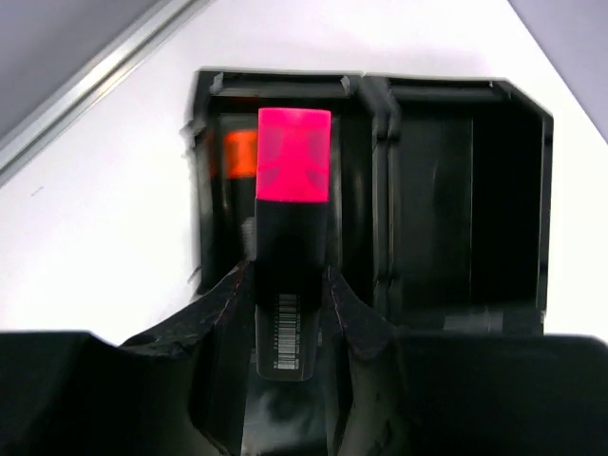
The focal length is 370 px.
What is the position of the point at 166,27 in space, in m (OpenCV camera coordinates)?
(-0.105, -0.156, 0.282)

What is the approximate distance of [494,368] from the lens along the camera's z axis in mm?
32

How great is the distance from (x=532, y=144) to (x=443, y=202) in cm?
8.3

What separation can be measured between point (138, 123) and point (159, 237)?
0.087 metres

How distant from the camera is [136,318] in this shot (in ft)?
0.962

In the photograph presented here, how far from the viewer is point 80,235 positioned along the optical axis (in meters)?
0.282

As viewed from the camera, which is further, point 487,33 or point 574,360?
point 487,33

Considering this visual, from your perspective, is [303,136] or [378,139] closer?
[303,136]

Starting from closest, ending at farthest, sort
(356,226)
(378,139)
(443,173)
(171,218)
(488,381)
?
(488,381) < (378,139) < (356,226) < (171,218) < (443,173)

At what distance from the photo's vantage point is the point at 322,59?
30.1 centimetres

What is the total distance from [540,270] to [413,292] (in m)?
0.099

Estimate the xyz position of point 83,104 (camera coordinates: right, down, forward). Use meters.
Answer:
(-0.166, -0.096, 0.278)

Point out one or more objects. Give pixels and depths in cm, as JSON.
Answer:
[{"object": "orange-capped highlighter", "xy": [239, 154], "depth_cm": 27.6}, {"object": "pink-capped black highlighter", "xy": [294, 190], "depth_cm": 12.4}]

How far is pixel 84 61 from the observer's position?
0.277 meters

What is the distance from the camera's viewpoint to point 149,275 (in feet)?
0.958

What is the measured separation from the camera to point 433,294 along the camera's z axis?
0.328m

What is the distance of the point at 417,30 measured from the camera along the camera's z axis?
31.2 cm

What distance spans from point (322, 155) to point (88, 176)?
0.231 m
